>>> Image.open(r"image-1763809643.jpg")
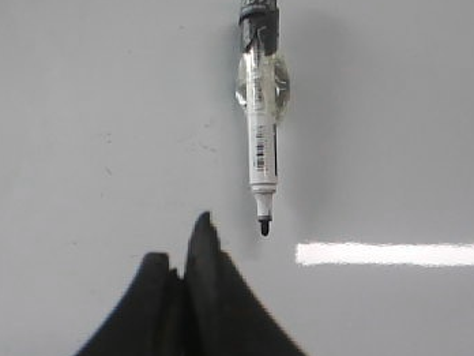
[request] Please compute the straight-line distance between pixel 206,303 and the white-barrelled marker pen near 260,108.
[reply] ~9.8in.
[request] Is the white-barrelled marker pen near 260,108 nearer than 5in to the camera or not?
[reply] No.
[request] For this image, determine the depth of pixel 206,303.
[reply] ~4.0in.
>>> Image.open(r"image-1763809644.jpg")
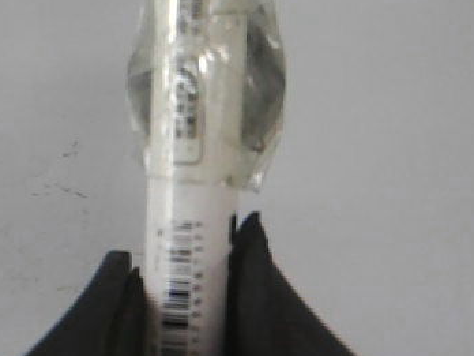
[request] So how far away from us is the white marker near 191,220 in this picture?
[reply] ~4.2in.
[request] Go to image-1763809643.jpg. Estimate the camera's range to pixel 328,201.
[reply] ~14.3in.
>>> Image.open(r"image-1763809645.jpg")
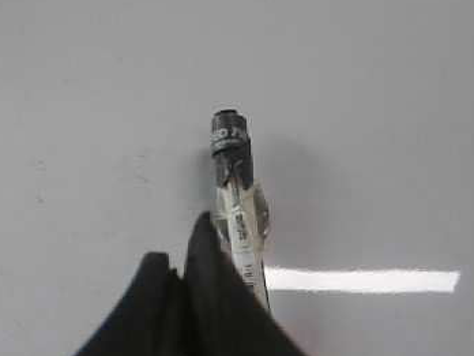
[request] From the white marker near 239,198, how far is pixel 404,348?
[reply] ~4.6in.
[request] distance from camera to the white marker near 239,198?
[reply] ~13.7in.
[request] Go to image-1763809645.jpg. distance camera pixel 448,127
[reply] ~15.5in.
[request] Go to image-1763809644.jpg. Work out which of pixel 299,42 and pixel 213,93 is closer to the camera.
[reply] Pixel 213,93.
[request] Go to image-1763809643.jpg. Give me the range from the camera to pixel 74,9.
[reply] ~15.2in.
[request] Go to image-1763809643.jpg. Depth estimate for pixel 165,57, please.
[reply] ~15.0in.
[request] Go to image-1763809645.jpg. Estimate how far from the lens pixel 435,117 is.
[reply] ~15.5in.
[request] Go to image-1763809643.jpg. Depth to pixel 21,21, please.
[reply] ~15.2in.
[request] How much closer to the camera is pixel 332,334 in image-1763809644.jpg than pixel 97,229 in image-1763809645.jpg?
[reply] 10.7in.
